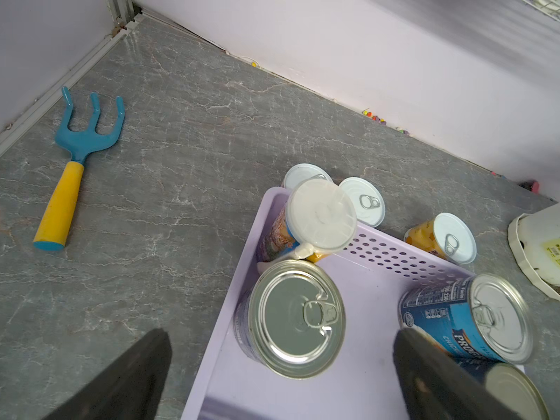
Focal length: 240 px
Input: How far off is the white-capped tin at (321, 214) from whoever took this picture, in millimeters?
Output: Approx. 205 millimeters.
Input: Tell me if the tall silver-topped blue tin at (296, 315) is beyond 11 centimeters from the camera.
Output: Yes.
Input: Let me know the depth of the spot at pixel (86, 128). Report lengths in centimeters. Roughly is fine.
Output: Approx. 33 centimeters.
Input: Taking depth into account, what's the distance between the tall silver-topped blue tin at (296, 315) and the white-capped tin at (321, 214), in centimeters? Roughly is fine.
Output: Approx. 8 centimeters.
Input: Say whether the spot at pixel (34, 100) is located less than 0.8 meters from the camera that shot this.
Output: Yes.
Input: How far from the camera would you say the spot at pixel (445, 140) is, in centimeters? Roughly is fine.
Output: Approx. 55 centimeters.
